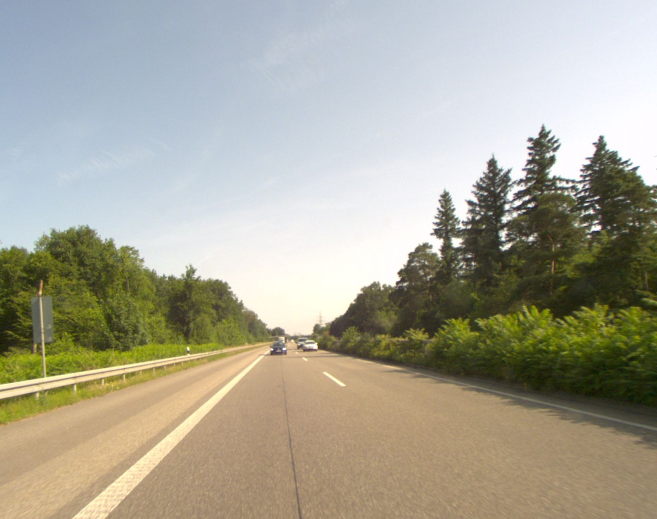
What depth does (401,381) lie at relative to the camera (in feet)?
49.2

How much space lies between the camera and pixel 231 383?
50.4ft

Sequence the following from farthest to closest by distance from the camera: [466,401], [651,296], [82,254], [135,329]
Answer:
1. [82,254]
2. [651,296]
3. [135,329]
4. [466,401]

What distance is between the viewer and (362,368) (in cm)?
2113

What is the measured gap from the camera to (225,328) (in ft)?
231

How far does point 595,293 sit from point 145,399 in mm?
48415

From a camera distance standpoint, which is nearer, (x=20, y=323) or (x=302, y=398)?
(x=302, y=398)

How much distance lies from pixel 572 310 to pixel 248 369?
42.9m

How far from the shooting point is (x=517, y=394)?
1168 cm

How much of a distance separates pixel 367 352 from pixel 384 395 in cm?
2059

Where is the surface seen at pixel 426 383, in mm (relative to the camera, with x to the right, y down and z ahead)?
(3244, 4254, 14234)

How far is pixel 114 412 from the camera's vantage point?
936 centimetres

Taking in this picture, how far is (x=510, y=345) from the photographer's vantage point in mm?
13982

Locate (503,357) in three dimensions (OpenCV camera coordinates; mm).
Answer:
(5344, 3114, 13500)

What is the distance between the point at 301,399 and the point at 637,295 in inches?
1887

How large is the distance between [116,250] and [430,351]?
181ft

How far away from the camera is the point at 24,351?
144 ft

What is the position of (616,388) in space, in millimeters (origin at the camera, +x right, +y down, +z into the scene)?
(5508, 2572, 8576)

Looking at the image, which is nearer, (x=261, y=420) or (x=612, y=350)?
(x=261, y=420)

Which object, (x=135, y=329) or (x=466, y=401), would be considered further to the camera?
(x=135, y=329)

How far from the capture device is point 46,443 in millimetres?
6230

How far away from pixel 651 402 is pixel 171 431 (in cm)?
879

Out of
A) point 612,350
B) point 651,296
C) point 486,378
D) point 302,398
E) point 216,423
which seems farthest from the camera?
point 651,296
